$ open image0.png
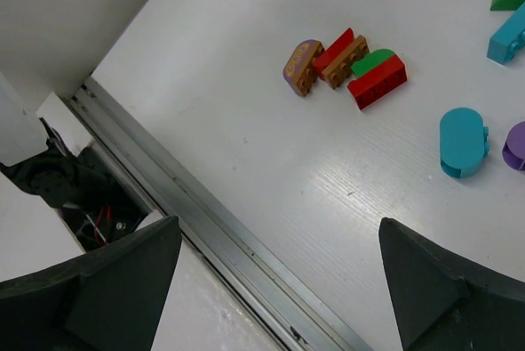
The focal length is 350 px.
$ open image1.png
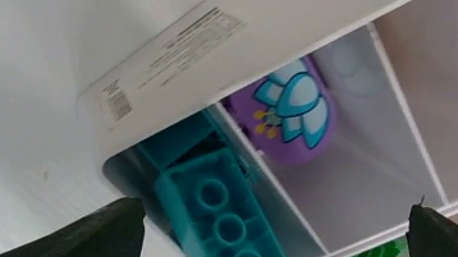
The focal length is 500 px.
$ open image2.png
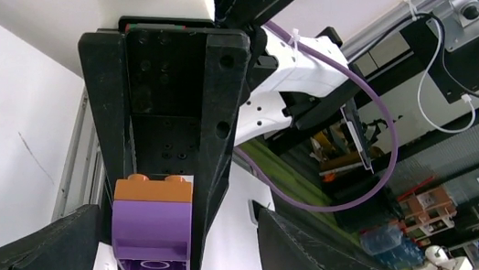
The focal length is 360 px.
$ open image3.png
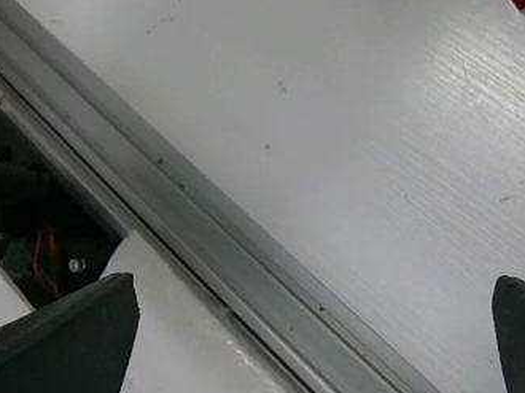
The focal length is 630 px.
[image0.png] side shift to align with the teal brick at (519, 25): 0.229 m to the right
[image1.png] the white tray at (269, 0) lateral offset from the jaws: 0.004 m to the left
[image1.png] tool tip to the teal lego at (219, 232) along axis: 0.013 m
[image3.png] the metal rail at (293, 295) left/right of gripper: left
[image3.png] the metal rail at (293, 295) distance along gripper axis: 0.141 m
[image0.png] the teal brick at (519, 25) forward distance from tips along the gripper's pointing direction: 0.256 m
